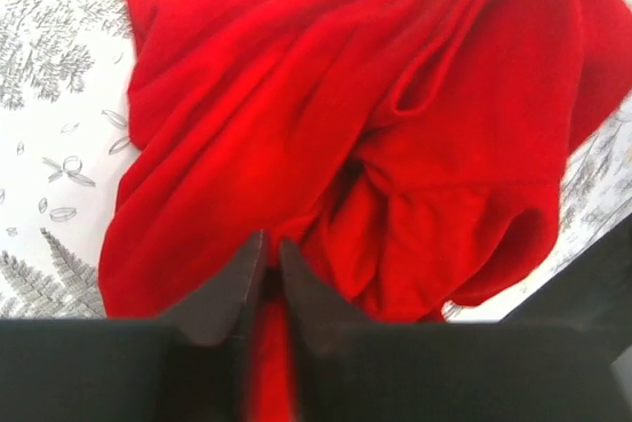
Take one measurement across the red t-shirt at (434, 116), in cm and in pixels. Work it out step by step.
Actual size ≈ 16.7 cm
Endpoints: (130, 116), (606, 116)
Size in pixels = 606 − 130 = 476 px
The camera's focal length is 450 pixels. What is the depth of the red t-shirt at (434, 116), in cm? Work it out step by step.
Depth = focal length × actual size ÷ size in pixels = 450 × 16.7 ÷ 476 = 15.8 cm
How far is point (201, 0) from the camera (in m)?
0.16
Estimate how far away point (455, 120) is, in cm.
13.3
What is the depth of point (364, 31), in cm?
15.5
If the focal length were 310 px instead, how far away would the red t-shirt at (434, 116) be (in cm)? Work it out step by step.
Depth = focal length × actual size ÷ size in pixels = 310 × 16.7 ÷ 476 = 10.9 cm
